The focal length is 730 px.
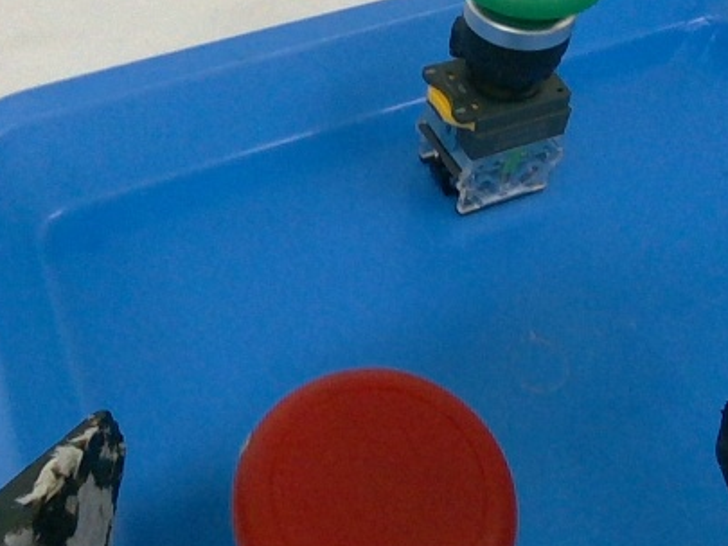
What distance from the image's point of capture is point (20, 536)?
0.071 metres

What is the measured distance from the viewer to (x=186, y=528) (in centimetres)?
16.4

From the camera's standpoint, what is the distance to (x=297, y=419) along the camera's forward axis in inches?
3.93

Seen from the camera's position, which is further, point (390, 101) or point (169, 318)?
point (390, 101)

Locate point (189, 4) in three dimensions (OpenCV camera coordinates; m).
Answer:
(-0.072, -0.112, 0.298)

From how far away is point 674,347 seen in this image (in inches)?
7.93

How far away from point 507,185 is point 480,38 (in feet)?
0.178

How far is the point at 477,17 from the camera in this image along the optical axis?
17.8 cm

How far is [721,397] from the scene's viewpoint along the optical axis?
192mm

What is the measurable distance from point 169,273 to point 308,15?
14.1 cm

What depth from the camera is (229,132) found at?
0.231 metres

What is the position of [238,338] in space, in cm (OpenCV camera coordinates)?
(-3.4, 1.8, 19.6)

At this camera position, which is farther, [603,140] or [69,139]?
[603,140]

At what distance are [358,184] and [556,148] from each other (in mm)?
62

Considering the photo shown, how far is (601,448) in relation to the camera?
0.182 m

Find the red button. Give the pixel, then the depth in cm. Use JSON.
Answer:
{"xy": [376, 507], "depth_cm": 9.4}

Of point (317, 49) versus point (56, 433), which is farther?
point (317, 49)
